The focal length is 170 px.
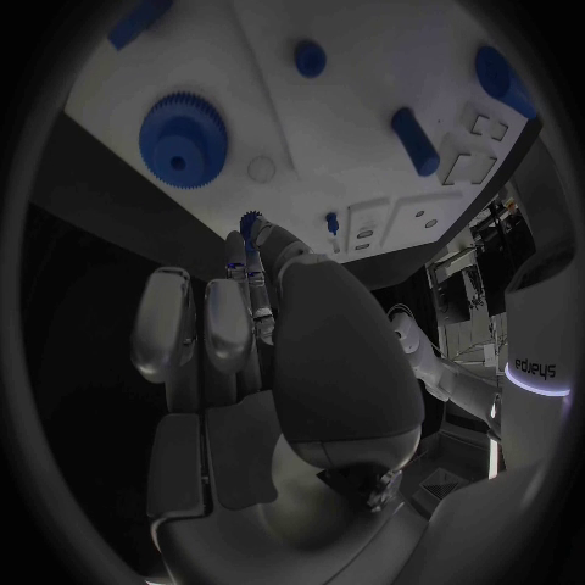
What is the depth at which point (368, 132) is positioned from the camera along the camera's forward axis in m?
0.08

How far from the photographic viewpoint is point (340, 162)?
0.350 feet

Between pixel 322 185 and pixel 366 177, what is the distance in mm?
45

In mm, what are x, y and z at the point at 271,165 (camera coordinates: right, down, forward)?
(-15, -83, 117)

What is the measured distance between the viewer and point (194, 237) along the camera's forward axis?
183mm

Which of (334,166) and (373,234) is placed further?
(373,234)

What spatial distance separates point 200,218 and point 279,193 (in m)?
0.09

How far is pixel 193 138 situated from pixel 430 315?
1.66 m

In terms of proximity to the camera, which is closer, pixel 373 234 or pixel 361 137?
pixel 361 137

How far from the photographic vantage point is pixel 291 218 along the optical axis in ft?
0.61

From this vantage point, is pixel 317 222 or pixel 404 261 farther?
pixel 404 261

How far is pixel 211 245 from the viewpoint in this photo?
208mm

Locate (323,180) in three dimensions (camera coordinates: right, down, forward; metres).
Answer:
(0.032, -0.084, 0.138)

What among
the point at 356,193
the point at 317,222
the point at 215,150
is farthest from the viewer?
the point at 317,222

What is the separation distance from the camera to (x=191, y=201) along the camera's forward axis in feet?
0.43

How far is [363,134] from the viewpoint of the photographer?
8.3 cm

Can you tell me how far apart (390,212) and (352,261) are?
15.7 centimetres

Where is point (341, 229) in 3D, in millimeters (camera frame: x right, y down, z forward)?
(75, -71, 219)

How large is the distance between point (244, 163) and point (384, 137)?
107 mm

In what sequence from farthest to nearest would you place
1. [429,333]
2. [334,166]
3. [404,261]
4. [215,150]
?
[429,333] > [404,261] > [334,166] > [215,150]

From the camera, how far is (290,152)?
0.10m

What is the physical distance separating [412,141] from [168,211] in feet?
0.69

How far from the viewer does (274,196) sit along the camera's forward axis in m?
0.15
